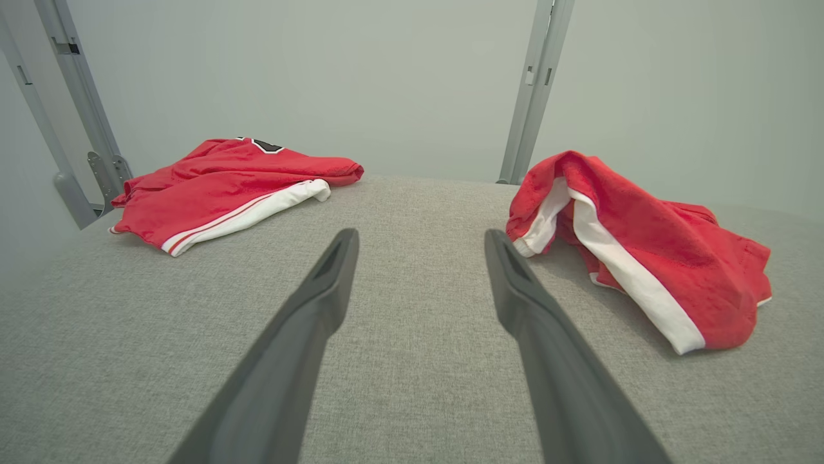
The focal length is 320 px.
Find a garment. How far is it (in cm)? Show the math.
Position in the image: (659, 252)
Edge pixels: (526, 176), (755, 320)
Size in pixels = sqrt((755 - 526)**2 + (320 - 176)**2) = 271 px
Actual size ~ 20.1 cm
Distance = focal length * actual size / size in pixels = 320 * 20.1 / 271 = 23.7 cm
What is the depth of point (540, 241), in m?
0.279
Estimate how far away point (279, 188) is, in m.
0.367
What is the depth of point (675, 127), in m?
0.729
